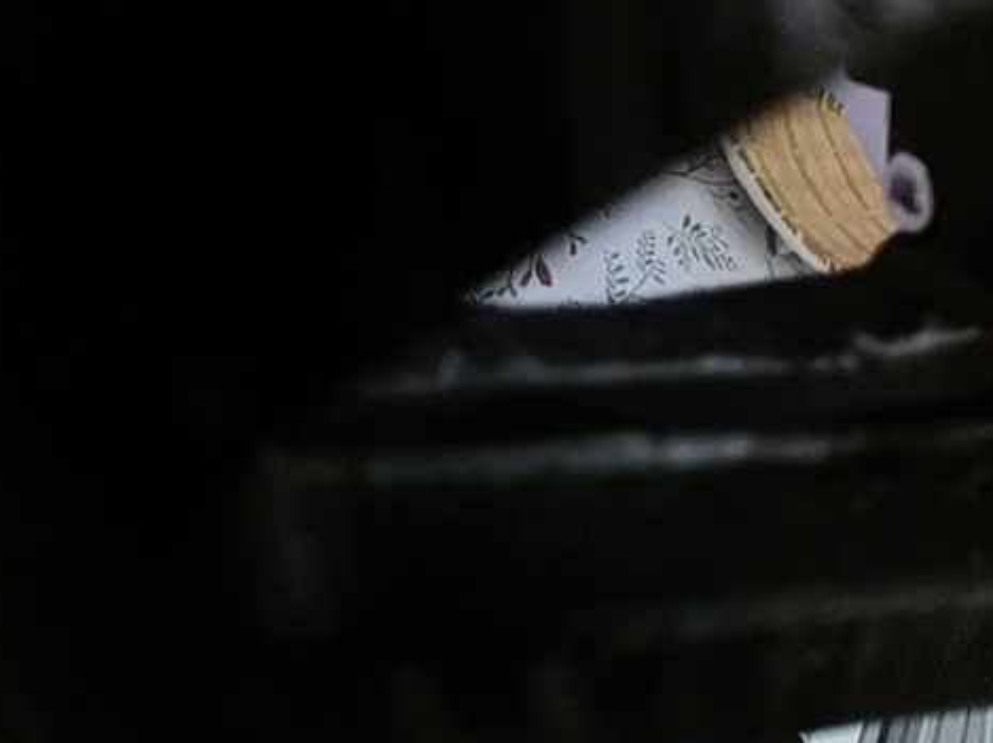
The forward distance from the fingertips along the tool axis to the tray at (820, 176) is 396 mm.
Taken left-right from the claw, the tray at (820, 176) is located 140 mm to the right.
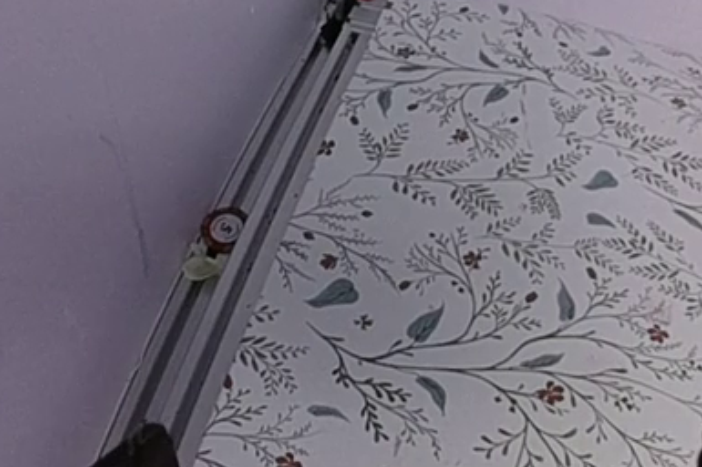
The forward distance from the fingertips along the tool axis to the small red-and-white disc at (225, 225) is 307 mm.
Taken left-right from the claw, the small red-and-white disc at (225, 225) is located 156 mm to the left.
